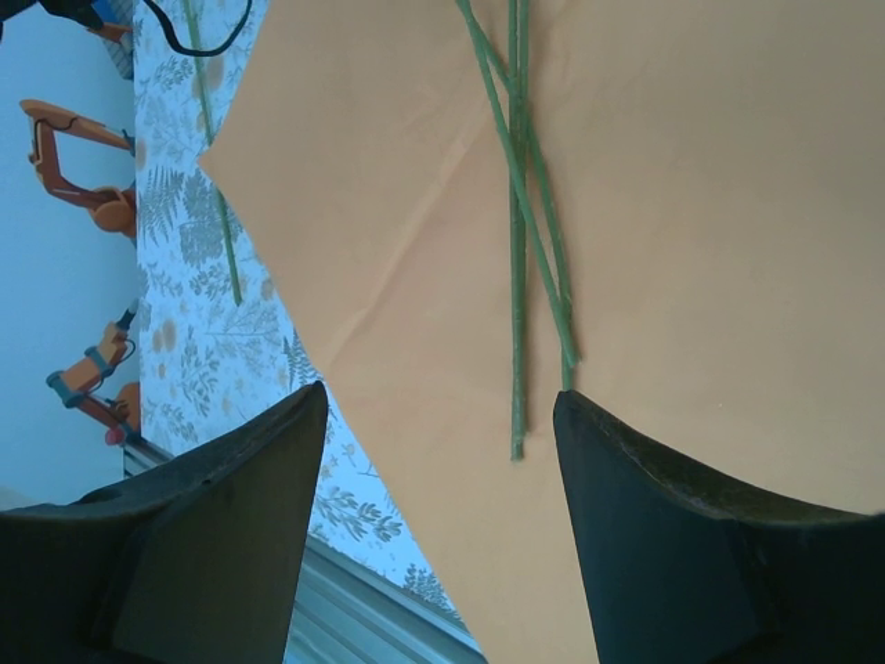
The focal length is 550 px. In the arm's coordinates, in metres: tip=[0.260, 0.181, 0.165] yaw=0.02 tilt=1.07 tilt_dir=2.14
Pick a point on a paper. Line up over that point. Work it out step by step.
Paper: at (664, 208)
Spot straight below the gripper: (660, 365)
Gap right in the image ≈ 0.002 m
Gap up in the image ≈ 0.074 m
Image right, in the arm's axes = (cos(yaw), sin(yaw)) = (cos(0.02), sin(0.02)) = (1.000, 0.020)
Image up, in the arm's axes = (-sin(yaw), cos(yaw)) = (-0.020, 1.000)
Move = gap right × image right + gap up × image up = 0.002 × (1.000, 0.020) + 0.074 × (-0.020, 1.000) = (0.001, 0.074) m
Goal = tip + move = (0.260, 0.181) + (0.001, 0.074) = (0.261, 0.255) m
Length of the move = √(0.001² + 0.074²) = 0.074 m
Lined up before moving (within 0.02 m)? 0.074 ≥ 0.02, so no
